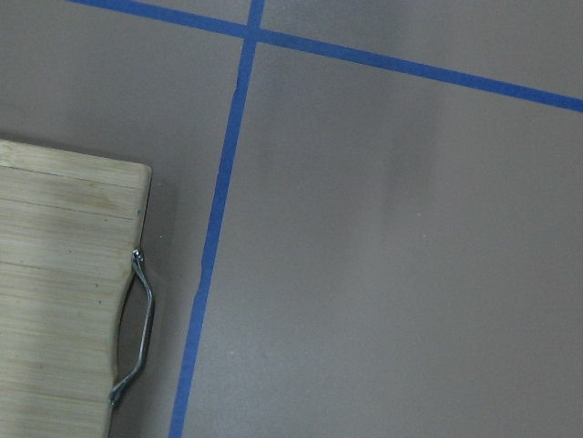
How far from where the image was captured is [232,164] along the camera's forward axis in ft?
1.075

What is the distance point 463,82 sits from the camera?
0.340 meters

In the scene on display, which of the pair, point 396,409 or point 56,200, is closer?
point 56,200

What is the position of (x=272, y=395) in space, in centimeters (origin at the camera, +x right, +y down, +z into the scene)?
(-1.6, 14.0, 33.3)

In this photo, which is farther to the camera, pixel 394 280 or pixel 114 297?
pixel 394 280

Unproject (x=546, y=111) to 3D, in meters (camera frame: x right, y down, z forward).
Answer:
(0.208, -0.087, 0.346)

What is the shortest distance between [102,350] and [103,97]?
7.44 inches

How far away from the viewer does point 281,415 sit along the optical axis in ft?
1.095

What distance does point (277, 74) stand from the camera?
1.079 feet

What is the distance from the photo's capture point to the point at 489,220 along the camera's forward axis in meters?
0.344

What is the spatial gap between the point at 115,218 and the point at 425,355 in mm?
264

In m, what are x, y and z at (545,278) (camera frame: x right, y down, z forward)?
(0.209, 0.051, 0.348)

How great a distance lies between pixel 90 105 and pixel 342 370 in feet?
0.932

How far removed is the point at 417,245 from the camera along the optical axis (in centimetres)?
33.9

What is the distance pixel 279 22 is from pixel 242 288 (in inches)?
8.26

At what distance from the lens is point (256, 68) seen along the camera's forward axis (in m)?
0.328

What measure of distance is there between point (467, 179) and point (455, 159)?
1.9cm

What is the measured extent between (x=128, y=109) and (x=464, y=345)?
12.79 inches

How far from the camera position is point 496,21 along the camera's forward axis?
342 mm

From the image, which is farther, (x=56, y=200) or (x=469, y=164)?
(x=469, y=164)

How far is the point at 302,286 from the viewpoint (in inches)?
13.13
